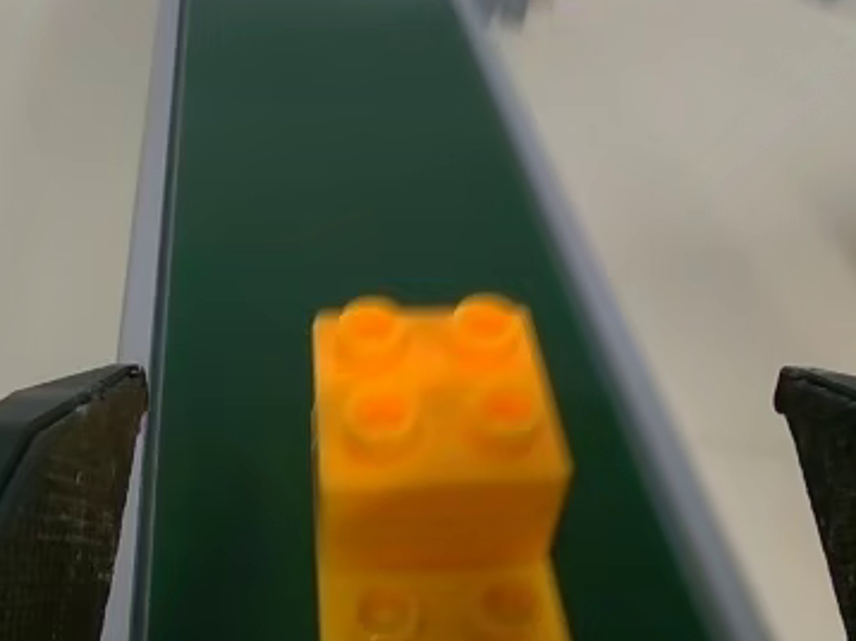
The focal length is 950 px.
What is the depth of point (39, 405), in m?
0.084
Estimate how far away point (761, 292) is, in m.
0.302
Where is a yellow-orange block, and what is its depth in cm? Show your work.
Location: (450, 556)
Edges: (316, 577), (552, 564)
Size in the image = √((552 − 316)² + (577 − 564)²) = 236 px
Physical size ≈ 2.9 cm
Depth = focal length × physical size ÷ size in the image = 950 × 2.9 ÷ 236 = 11.7 cm
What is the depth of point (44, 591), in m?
0.073
